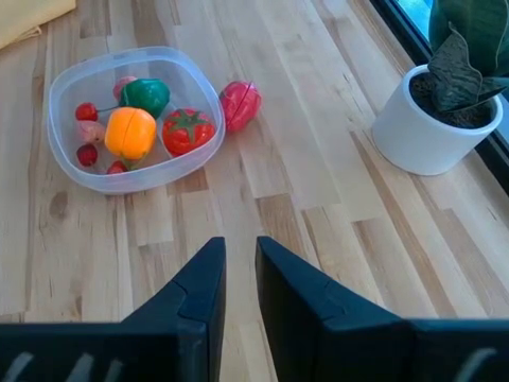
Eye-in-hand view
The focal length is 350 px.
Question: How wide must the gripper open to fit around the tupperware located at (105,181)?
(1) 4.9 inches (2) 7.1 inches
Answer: (2)

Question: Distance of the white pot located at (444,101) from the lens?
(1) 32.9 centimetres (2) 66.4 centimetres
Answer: (1)

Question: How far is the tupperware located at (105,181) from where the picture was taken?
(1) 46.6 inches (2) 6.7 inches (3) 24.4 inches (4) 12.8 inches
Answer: (4)

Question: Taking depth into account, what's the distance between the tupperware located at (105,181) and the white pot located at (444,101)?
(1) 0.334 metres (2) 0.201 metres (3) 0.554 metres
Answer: (1)

